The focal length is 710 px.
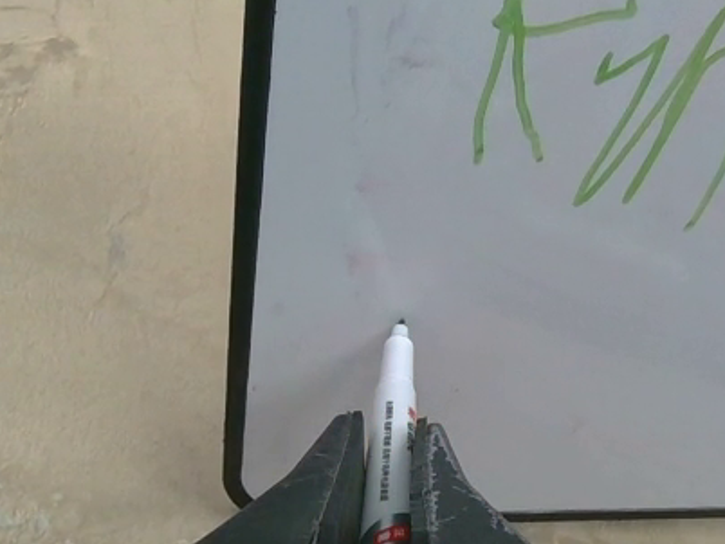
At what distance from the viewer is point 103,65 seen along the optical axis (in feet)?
1.175

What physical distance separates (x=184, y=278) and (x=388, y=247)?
0.431 feet

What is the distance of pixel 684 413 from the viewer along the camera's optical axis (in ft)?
0.774

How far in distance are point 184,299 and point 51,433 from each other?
72mm

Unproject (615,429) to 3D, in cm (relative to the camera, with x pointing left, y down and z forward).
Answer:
(-8.9, 5.5, 23.6)

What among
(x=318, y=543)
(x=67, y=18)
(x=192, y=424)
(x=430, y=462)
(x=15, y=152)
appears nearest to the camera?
(x=318, y=543)

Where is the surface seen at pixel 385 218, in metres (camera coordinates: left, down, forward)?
(-0.006, -0.013, 0.182)

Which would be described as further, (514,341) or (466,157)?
(514,341)

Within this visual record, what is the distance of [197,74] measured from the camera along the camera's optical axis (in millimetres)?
377

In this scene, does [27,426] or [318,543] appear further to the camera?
[27,426]

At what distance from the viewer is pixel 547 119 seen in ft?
0.565

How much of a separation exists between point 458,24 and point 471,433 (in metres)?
0.130

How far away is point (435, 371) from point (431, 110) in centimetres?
8.1

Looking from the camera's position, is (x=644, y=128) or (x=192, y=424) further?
(x=192, y=424)

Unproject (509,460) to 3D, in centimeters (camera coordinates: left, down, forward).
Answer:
(-5.2, 6.6, 23.9)

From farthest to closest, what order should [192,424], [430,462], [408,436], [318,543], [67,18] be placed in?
[67,18] → [192,424] → [408,436] → [430,462] → [318,543]

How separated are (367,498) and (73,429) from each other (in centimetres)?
15.0

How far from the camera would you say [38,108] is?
1.071ft

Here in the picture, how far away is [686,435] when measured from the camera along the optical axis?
24.2 cm

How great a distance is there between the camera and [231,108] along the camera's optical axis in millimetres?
367

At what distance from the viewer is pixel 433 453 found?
4.59 inches

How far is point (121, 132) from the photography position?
333 millimetres

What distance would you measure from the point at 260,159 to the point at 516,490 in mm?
155
